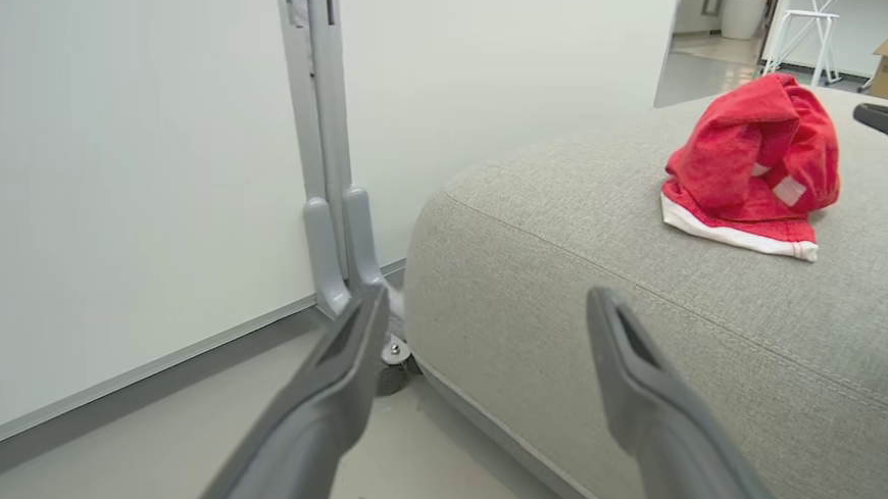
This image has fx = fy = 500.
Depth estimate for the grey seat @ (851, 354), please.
Seen from the camera, the grey seat @ (851, 354) lies at a depth of 33 centimeters.

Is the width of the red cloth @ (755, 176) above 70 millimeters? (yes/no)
Yes.

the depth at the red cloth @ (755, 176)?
The red cloth @ (755, 176) is at a depth of 44 centimeters.

